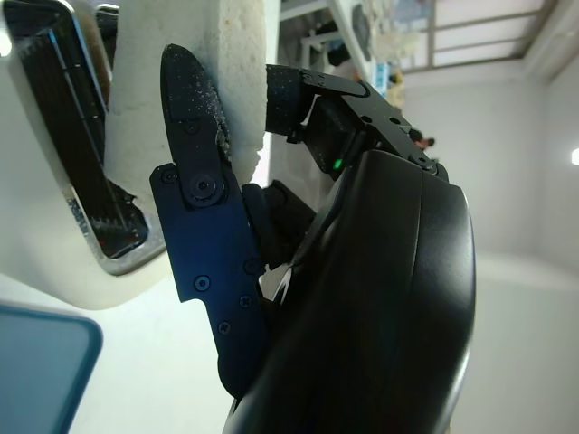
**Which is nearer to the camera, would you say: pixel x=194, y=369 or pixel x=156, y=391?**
pixel x=156, y=391

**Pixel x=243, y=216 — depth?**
7.4cm

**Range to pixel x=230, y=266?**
7.1cm

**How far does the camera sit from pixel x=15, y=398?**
23.1cm

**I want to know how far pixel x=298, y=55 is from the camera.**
202.8cm

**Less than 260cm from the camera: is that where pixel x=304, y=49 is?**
yes

